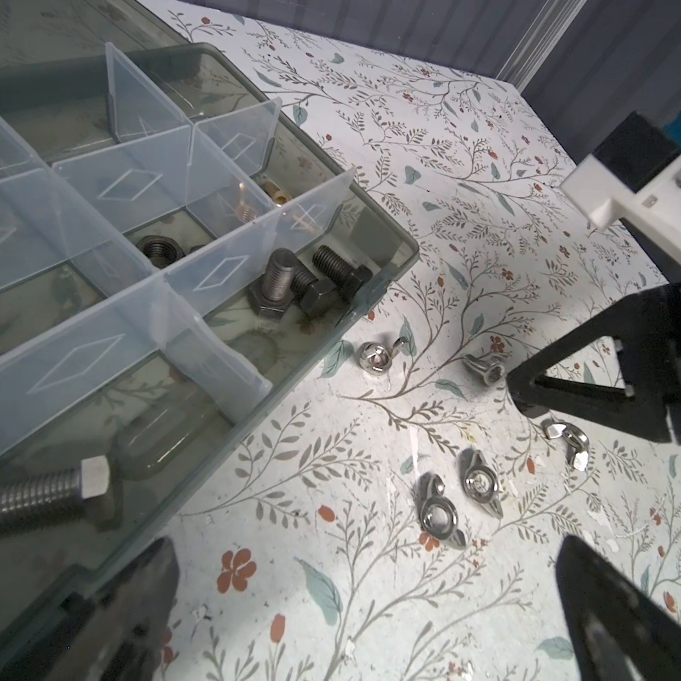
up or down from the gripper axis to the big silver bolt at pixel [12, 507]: down
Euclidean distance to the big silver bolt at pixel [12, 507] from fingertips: 129 mm
